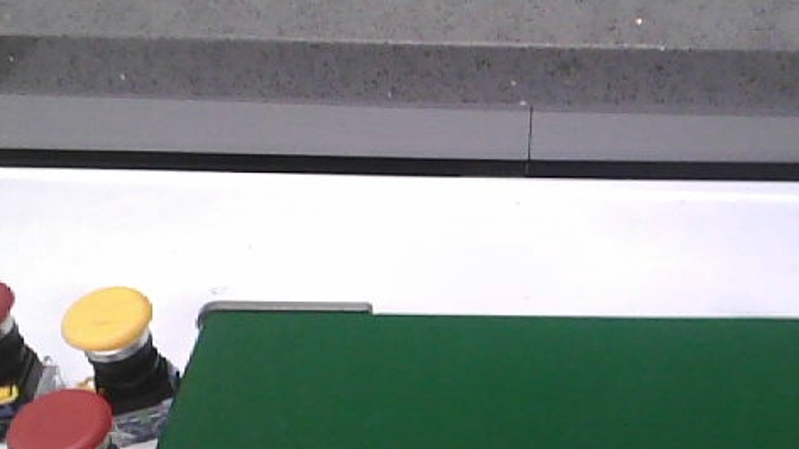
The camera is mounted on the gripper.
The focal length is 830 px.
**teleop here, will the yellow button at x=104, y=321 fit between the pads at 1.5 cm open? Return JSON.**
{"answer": false}

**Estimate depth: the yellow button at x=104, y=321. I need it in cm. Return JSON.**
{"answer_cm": 36.7}

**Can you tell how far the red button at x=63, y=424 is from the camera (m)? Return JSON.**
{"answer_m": 0.327}

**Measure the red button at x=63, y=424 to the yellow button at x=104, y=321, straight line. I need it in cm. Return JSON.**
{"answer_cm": 5.7}

